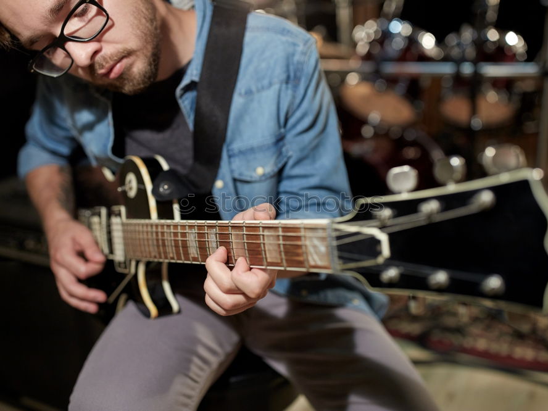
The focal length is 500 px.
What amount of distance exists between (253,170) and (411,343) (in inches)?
45.6

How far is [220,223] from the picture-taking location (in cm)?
65

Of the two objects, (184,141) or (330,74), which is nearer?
(184,141)

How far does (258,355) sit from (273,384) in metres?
0.07

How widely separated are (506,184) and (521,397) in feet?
3.54

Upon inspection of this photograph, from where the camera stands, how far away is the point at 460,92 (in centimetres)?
258

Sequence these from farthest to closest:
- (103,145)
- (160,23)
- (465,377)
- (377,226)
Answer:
(465,377)
(103,145)
(160,23)
(377,226)

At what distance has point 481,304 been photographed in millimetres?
801

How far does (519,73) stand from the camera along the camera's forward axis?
1.94 meters

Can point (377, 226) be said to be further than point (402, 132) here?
No

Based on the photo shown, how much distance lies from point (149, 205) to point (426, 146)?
5.82ft

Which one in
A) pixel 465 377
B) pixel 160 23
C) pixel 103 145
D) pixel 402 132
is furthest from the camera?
pixel 402 132

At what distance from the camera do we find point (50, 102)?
1177mm

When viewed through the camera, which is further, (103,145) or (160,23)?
(103,145)

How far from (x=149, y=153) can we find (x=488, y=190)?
2.12 ft

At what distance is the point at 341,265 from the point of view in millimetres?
651

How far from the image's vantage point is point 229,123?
0.90 metres

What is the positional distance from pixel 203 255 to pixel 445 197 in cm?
38

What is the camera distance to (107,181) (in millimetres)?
1138

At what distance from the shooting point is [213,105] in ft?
2.89

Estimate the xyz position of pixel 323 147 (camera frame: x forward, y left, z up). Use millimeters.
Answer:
(953, -96, 112)

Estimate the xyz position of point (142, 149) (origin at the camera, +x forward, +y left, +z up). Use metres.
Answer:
(1.02, 0.27, 0.12)

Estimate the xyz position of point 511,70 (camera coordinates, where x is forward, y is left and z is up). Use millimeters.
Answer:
(1998, -961, 546)
